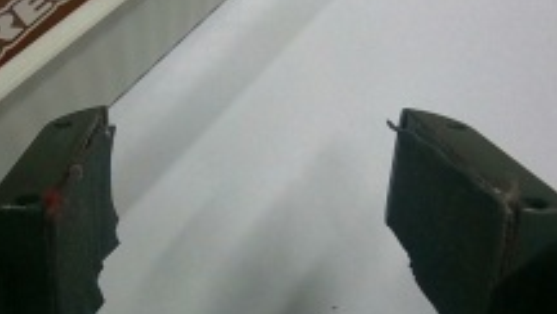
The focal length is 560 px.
The depth of the surface at column 130, row 106 exceeds that of the surface at column 3, row 307 by 7.4 cm.
Relative to the camera, the surface at column 96, row 96 sits at a depth of 13.0 cm.
The distance between the lens and the surface at column 148, row 281 is 12.1 cm.
The camera sees the surface at column 125, row 57 at a depth of 13.2 cm.
